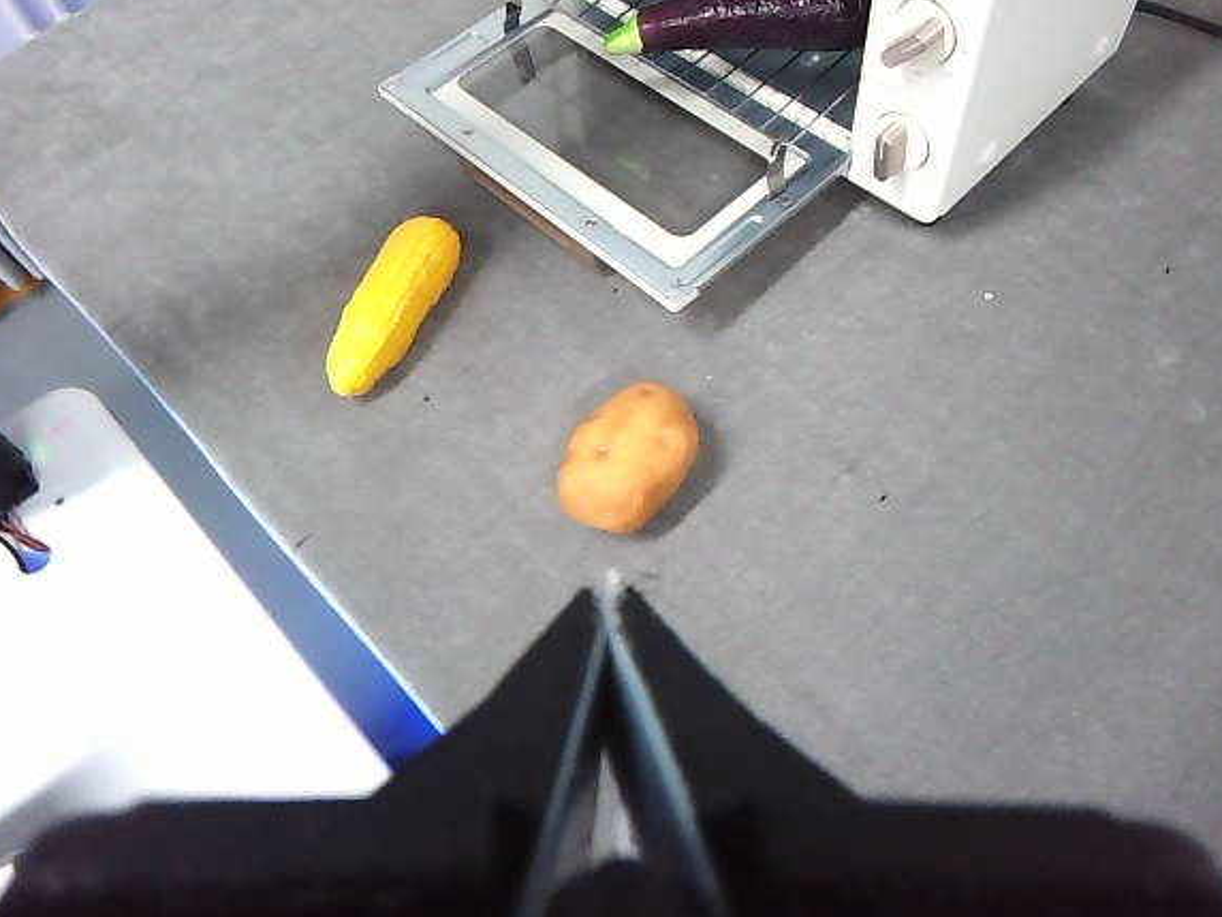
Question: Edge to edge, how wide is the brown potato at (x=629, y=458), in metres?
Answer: The brown potato at (x=629, y=458): about 0.060 metres.

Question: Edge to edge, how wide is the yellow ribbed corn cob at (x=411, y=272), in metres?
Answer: The yellow ribbed corn cob at (x=411, y=272): about 0.043 metres.

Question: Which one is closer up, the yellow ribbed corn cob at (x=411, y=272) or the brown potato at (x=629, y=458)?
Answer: It looks like the brown potato is nearer.

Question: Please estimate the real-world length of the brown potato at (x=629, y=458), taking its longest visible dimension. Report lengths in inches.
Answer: I make the brown potato at (x=629, y=458) about 3.5 inches.

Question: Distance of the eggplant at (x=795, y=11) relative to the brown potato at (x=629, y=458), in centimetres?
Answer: Just about 28.2 centimetres.

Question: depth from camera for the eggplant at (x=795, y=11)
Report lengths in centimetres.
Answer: 56.1 centimetres.

